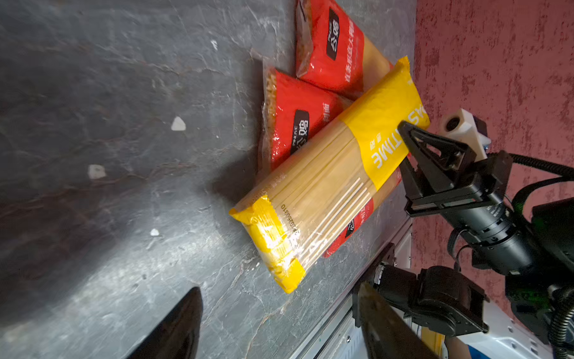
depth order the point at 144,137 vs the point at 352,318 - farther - The point at 352,318
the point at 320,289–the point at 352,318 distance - 0.128 meters
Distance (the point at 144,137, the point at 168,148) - 0.014 meters
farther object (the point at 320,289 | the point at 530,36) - The point at 530,36
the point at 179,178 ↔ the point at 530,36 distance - 0.720 meters
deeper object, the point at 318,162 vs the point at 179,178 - The point at 318,162
